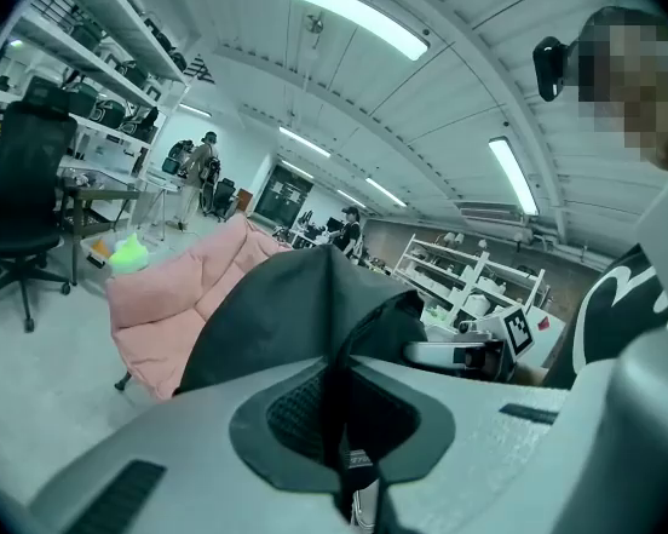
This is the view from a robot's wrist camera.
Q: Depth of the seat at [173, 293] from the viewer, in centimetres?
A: I'd say 57.9 cm.
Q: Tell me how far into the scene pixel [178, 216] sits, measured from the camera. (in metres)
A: Depth: 2.347 m.
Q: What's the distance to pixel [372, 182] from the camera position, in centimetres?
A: About 403.4 cm.
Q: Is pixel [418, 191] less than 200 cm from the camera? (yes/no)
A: no
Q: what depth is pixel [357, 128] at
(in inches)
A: About 111.0 in.
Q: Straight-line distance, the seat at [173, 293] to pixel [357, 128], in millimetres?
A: roughly 3586 mm
